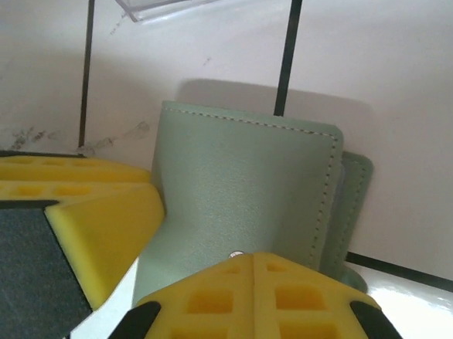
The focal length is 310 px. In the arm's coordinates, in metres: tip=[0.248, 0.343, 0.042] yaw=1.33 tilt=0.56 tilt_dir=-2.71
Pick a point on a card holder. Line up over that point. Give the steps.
Card holder: pixel (240, 192)
Going straight down, the gripper lands at: (280, 240)
Gap right in the picture ≈ -0.008 m
Gap up in the picture ≈ 0.022 m
Picture right, in the arm's axes = (cos(yaw), sin(yaw)) = (cos(1.33), sin(1.33)) = (0.238, 0.971)
Picture up, in the arm's axes = (-sin(yaw), cos(yaw)) = (-0.971, 0.238)
Move = gap right × picture right + gap up × picture up = -0.008 × (0.238, 0.971) + 0.022 × (-0.971, 0.238) = (-0.023, -0.003) m
Goal = tip + move = (0.248, 0.343) + (-0.023, -0.003) = (0.225, 0.340) m
Distance to move = √((-0.023)² + (-0.003)²) = 0.023 m
Lined up before the move (within 0.02 m)? 0.023 ≥ 0.02, so no
